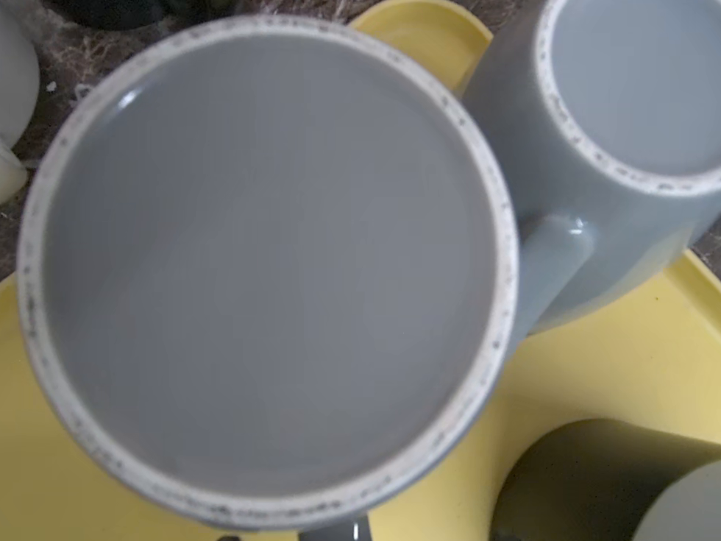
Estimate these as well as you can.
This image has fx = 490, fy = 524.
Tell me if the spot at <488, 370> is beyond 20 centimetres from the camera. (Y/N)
N

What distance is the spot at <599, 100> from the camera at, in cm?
9.9 centimetres

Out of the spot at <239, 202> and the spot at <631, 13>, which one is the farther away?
The spot at <631, 13>

